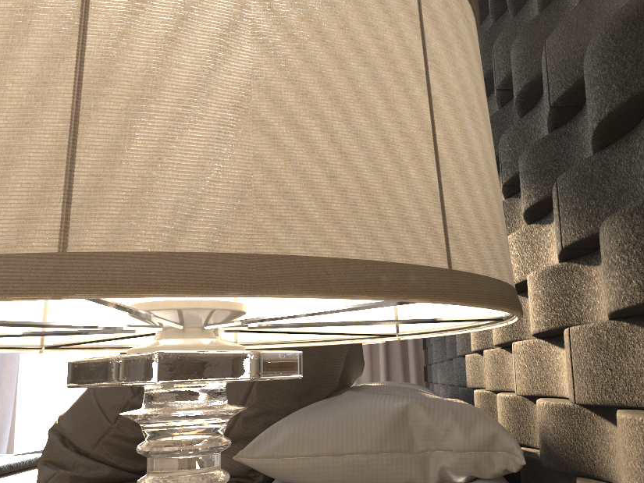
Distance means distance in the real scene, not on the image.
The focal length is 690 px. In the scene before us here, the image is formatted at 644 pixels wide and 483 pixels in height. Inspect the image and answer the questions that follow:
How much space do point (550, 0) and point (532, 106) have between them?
0.20 metres

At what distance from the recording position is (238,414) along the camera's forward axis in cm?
144

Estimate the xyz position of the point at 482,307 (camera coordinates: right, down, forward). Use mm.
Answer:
(84, 35, 353)

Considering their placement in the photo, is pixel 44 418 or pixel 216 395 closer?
pixel 216 395

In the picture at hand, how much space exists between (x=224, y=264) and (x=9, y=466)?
6.83 feet

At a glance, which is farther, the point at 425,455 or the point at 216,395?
the point at 425,455

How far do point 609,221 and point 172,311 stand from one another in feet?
1.45

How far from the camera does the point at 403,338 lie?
65 centimetres

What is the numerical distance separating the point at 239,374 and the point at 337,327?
0.83ft

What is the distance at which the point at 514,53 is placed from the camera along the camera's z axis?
1.12 meters

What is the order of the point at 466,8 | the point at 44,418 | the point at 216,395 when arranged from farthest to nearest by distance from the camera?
the point at 44,418 → the point at 216,395 → the point at 466,8

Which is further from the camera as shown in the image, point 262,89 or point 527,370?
point 527,370

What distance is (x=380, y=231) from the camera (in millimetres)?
316

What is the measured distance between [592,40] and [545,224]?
1.48ft

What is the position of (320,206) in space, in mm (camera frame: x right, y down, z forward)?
(0, -15, 304)

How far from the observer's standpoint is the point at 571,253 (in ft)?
2.95

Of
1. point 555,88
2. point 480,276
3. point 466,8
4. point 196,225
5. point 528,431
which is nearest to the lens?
point 196,225

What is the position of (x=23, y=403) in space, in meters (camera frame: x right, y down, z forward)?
(-1.73, 0.95, 4.33)

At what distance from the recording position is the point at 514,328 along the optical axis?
52.6 inches

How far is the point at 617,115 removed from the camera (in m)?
0.67

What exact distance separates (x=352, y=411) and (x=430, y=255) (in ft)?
3.01

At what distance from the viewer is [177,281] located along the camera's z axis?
0.28 m

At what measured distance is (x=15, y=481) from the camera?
1.91 metres
